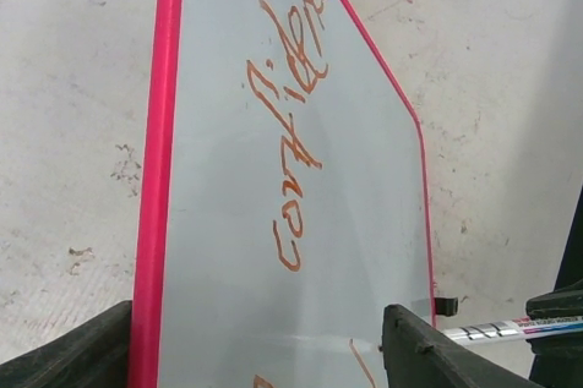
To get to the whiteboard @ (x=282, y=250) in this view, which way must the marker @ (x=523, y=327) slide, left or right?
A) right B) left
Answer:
B
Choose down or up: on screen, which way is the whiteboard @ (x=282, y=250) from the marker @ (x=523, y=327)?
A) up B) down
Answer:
A
